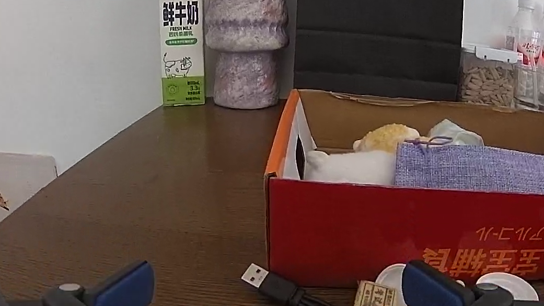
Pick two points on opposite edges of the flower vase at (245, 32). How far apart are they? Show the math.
Actual span ≈ 12.9 cm
Edge pixels: (205, 32), (287, 32)
Span in pixels = 287 - 205 = 82 px
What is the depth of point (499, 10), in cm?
60.0
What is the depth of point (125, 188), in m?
0.352
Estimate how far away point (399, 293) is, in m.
0.202
